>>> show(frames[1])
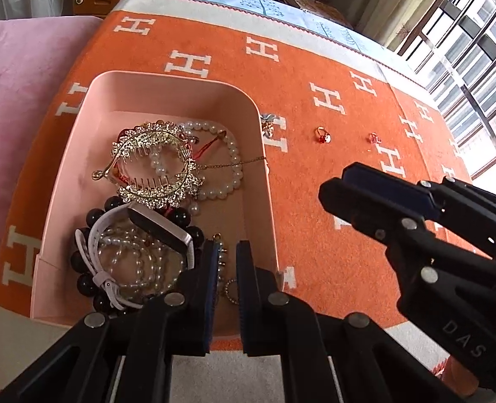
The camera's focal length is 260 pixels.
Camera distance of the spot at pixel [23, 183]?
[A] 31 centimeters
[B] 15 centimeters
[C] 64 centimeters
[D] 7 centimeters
B
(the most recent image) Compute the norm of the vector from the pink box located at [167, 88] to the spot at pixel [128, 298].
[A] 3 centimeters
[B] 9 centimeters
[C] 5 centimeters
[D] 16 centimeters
D
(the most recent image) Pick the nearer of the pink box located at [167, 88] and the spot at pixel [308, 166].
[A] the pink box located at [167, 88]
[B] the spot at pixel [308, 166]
A
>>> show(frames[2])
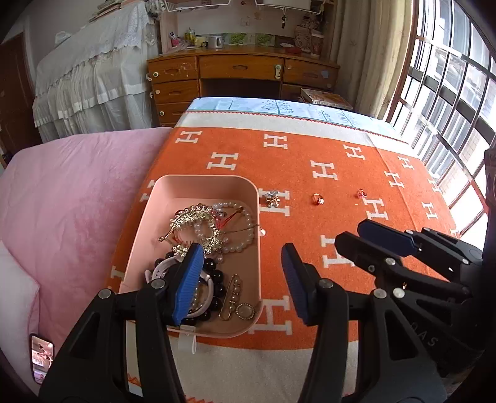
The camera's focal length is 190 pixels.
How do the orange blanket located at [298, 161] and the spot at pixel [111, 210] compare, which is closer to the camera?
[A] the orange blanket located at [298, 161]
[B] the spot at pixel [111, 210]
A
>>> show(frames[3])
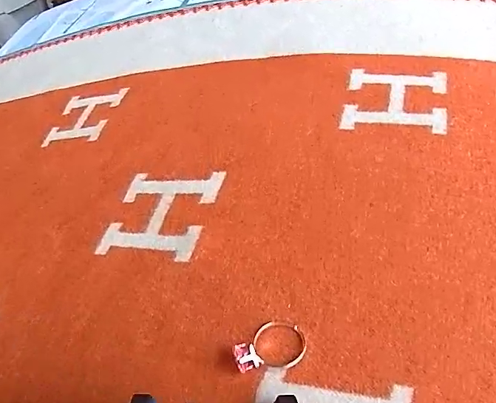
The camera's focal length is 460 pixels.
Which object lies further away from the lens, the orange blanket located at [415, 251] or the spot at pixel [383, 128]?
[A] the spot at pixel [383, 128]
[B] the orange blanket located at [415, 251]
A
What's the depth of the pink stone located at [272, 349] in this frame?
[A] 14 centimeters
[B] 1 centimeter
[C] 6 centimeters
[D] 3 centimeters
A
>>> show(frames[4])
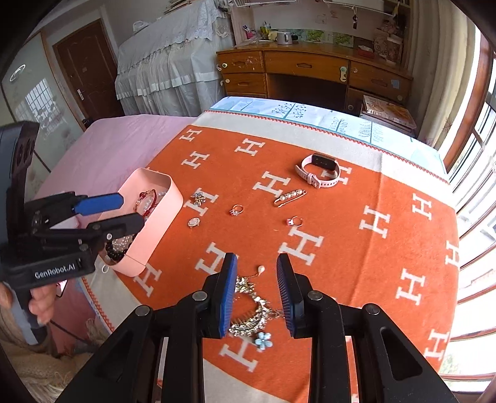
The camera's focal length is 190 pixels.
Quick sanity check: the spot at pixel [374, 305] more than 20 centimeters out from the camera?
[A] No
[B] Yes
A
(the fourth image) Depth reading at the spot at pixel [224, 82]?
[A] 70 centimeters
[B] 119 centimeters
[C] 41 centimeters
B
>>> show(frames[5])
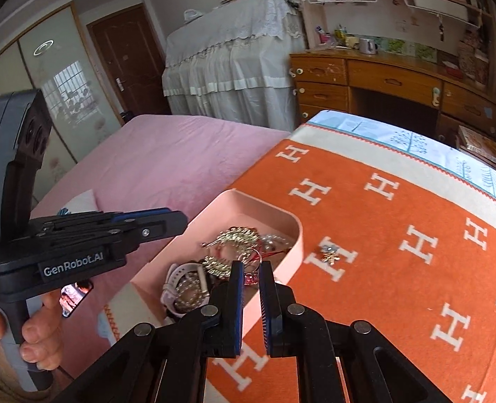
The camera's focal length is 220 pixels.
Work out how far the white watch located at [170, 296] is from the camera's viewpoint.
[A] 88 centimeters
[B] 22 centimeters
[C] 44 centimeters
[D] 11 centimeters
B
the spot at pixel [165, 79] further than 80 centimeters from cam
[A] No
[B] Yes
B
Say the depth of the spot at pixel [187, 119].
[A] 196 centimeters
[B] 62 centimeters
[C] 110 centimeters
C
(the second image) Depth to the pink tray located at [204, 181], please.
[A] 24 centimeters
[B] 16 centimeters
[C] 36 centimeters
A
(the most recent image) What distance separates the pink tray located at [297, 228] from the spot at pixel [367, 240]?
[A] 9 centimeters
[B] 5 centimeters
A
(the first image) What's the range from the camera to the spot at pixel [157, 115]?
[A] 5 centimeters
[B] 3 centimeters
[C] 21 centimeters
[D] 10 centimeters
C
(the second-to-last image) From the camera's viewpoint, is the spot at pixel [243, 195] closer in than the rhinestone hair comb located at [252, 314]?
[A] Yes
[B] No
B
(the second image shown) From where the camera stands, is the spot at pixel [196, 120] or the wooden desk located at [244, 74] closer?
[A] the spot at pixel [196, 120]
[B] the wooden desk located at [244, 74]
A
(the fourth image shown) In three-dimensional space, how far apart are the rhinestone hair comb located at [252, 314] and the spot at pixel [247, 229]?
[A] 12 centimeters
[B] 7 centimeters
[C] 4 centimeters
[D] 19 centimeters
A
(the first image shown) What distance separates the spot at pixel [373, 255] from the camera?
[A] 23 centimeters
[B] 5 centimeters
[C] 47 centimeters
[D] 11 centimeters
A
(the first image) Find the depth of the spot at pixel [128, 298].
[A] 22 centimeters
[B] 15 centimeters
B
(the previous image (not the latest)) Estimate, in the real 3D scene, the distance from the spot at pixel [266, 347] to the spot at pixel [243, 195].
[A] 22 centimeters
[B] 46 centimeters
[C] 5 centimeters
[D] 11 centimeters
A
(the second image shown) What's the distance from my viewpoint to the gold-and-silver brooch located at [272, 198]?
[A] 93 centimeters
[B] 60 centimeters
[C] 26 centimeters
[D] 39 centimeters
C
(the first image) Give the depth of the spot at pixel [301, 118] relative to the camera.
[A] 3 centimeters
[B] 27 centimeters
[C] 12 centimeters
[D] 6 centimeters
B
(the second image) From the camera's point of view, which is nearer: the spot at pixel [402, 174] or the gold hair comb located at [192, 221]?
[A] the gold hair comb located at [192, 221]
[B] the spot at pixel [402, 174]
A
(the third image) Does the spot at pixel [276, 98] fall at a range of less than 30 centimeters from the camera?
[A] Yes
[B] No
A
